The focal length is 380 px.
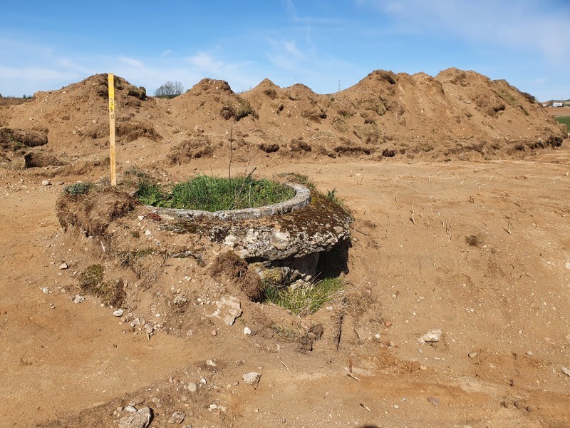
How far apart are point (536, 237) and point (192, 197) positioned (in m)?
5.84

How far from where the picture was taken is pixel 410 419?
3.28 m

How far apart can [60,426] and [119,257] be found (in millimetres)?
2125

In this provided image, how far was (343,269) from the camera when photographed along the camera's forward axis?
575 centimetres

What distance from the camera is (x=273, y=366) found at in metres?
3.65

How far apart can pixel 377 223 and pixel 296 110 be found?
11.4 meters

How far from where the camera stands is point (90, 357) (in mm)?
3568

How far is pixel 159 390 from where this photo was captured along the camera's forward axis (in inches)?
124

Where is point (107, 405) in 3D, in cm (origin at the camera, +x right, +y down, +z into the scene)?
(-138, 149, 296)

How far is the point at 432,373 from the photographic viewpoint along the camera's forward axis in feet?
13.5

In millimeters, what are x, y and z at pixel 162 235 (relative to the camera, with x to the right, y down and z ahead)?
(-1471, 260, 4551)

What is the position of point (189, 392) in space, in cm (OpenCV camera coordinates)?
(-80, 149, 317)

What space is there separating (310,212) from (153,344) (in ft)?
8.43

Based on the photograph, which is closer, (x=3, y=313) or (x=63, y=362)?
(x=63, y=362)

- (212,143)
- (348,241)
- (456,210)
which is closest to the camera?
(348,241)

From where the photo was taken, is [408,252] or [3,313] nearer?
[3,313]

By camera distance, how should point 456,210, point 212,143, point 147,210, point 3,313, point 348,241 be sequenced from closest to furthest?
point 3,313 < point 147,210 < point 348,241 < point 456,210 < point 212,143

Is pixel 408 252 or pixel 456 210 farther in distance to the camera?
pixel 456 210

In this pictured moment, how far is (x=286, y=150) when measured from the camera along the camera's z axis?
13.3 metres

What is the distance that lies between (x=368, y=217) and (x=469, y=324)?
2.71m

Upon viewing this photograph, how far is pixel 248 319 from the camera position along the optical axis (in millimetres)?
4117

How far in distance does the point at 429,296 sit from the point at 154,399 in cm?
398

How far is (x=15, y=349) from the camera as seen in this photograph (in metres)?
3.58
